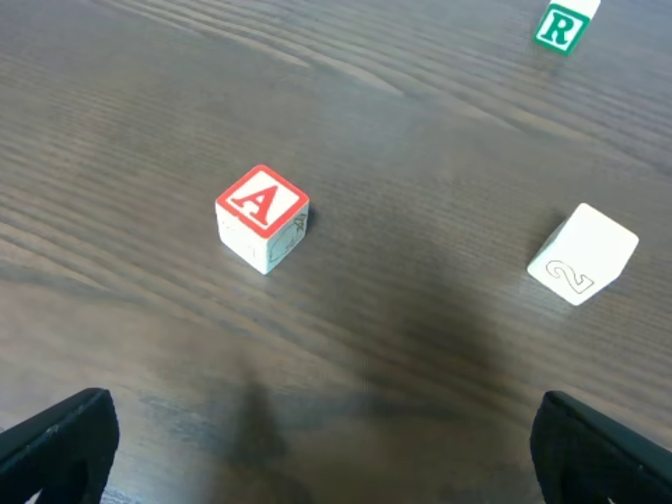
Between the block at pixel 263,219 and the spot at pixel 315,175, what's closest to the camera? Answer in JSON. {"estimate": "block at pixel 263,219"}
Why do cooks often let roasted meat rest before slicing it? Resting helps the meat hold on to its juices when it is cut.
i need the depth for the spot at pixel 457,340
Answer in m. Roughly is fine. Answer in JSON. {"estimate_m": 0.21}
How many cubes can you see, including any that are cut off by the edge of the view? Three cubes
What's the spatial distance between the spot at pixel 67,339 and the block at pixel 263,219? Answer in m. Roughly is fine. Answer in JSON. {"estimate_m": 0.10}
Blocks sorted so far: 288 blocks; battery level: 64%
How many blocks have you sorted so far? 288 blocks
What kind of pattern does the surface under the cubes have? It has a streaky wood-grain pattern.
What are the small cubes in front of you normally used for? Playing and learning letters
